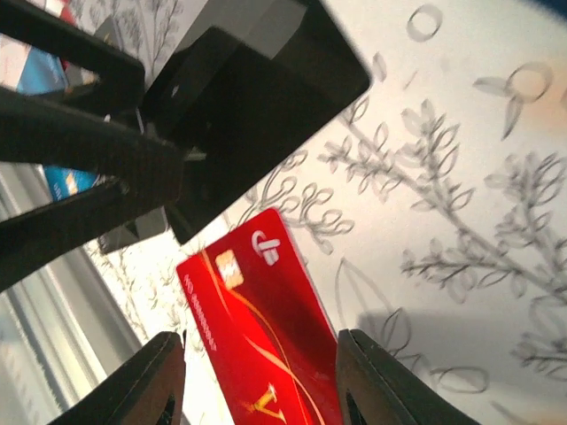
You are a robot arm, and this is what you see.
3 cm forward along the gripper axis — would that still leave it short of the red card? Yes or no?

No

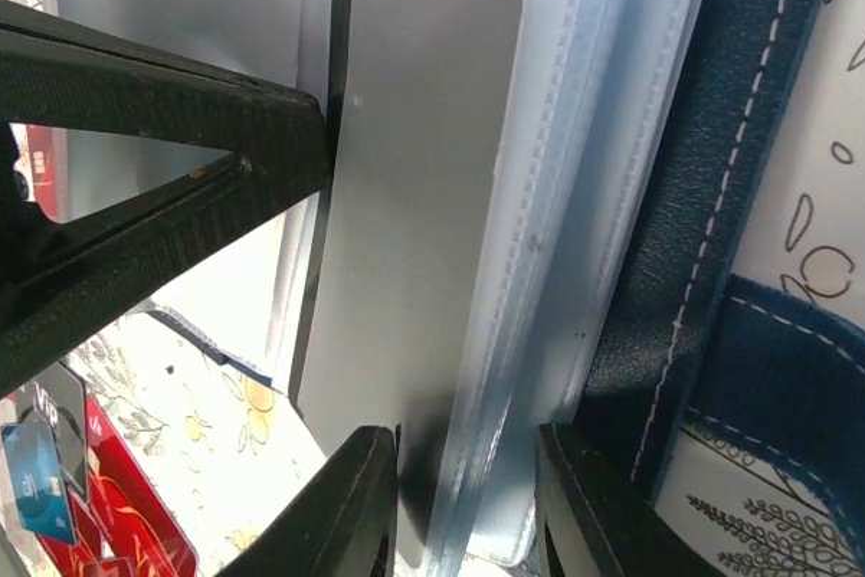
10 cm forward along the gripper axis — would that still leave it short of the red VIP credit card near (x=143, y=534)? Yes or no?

No

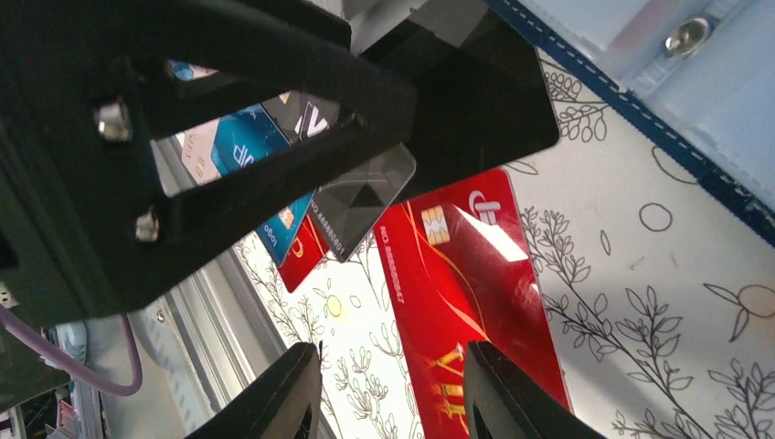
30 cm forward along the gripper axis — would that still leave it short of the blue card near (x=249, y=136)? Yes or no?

No

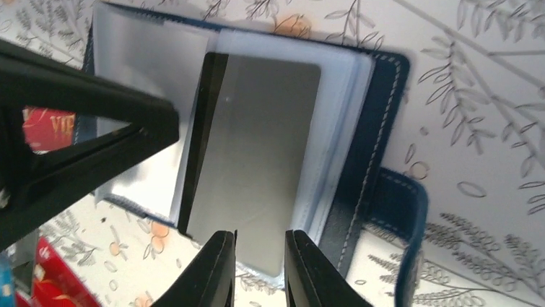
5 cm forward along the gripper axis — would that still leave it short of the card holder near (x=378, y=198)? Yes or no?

No

